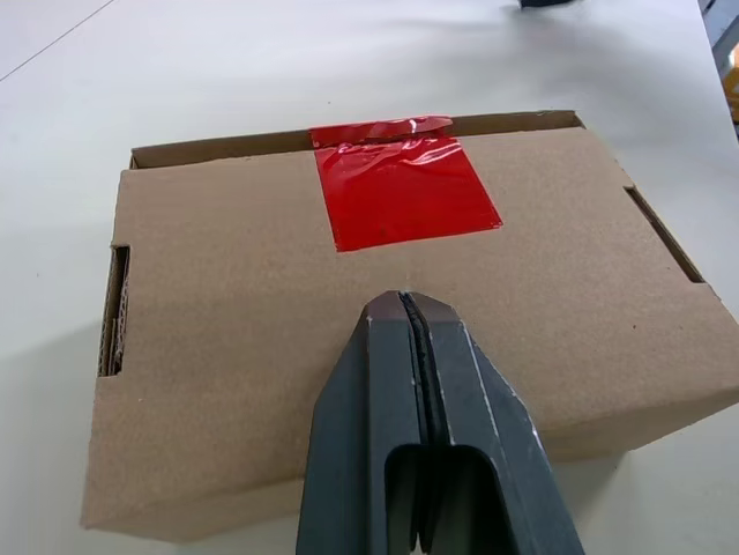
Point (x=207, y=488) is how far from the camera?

3.2in

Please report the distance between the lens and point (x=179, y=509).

3.3in

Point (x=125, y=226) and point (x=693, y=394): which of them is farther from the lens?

point (x=125, y=226)

